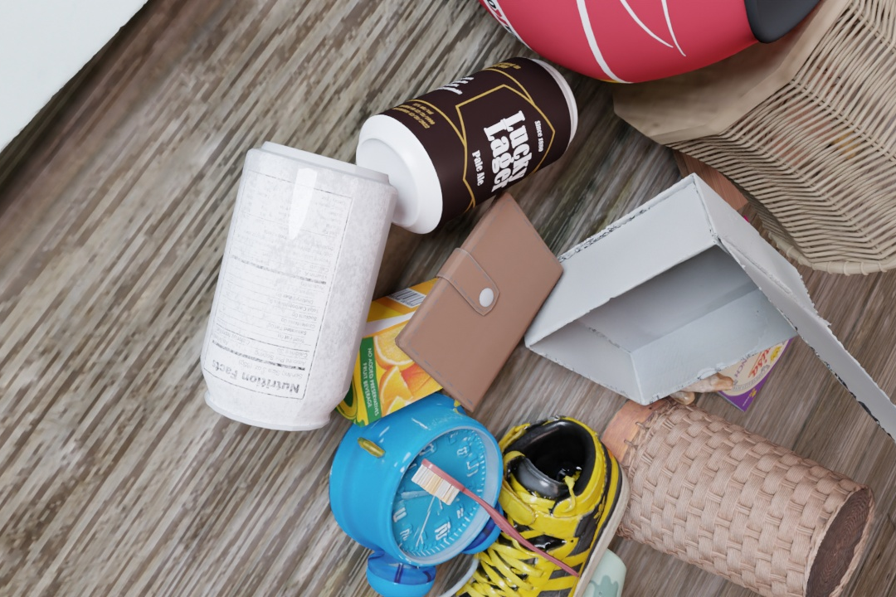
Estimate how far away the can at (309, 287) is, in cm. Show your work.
Endpoints: (327, 156), (260, 426)
Actual span ≈ 14.6 cm
Span in the image = √((327 − 260)² + (426 − 156)²) = 278 px
Focal length ≈ 760 px
Distance = focal length × actual span / span in the image = 760 × 14.6 / 278 = 39.9 cm
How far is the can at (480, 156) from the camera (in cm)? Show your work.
Endpoints: (388, 181), (567, 82)
Actual span ≈ 12.3 cm
Span in the image = √((567 − 388)² + (181 − 82)²) = 205 px
Distance = focal length × actual span / span in the image = 760 × 12.3 / 205 = 45.6 cm
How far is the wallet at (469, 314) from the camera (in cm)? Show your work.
Endpoints: (531, 223), (431, 377)
Actual span ≈ 11.8 cm
Span in the image = √((531 − 431)² + (377 − 223)²) = 184 px
Distance = focal length × actual span / span in the image = 760 × 11.8 / 184 = 48.7 cm
